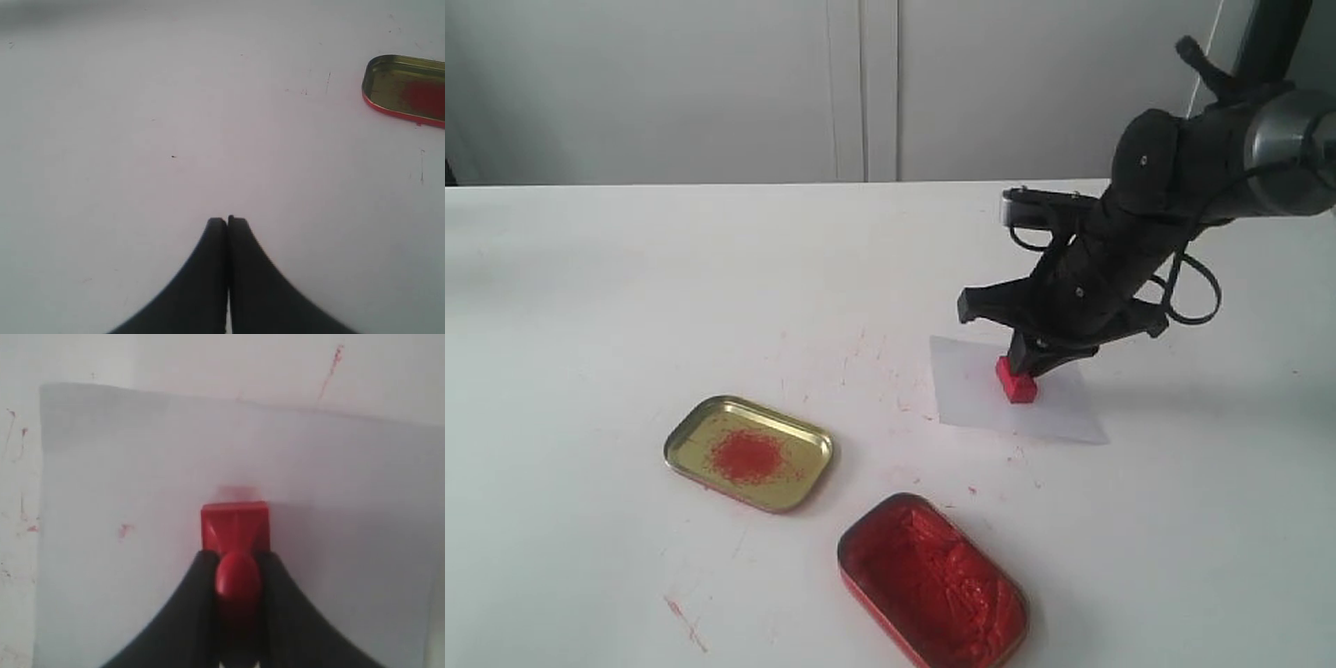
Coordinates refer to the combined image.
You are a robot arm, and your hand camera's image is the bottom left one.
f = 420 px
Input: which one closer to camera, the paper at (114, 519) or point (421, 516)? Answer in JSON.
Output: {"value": "point (421, 516)"}
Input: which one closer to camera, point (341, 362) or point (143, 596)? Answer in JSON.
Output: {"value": "point (341, 362)"}
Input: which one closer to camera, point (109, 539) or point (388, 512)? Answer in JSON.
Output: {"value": "point (388, 512)"}
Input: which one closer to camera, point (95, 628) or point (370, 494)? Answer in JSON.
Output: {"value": "point (370, 494)"}
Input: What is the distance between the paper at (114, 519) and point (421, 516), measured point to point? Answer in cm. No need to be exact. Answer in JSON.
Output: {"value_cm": 12}
